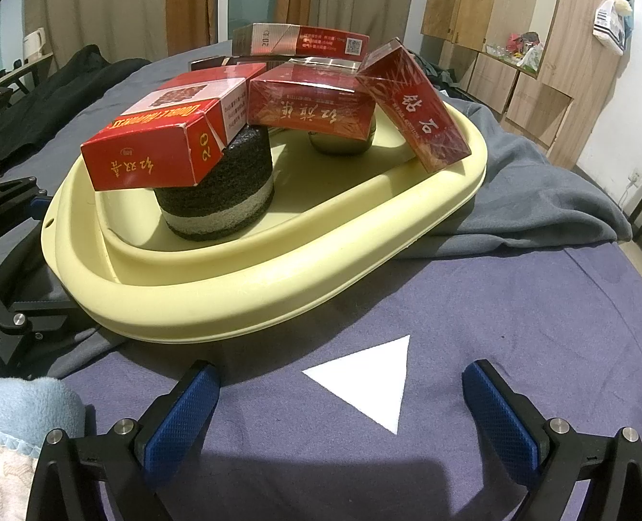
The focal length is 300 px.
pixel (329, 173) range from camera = 0.198m
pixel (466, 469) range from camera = 0.090m
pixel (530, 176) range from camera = 0.199m
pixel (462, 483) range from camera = 0.085m
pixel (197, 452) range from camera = 0.095m
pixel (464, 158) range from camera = 0.120m
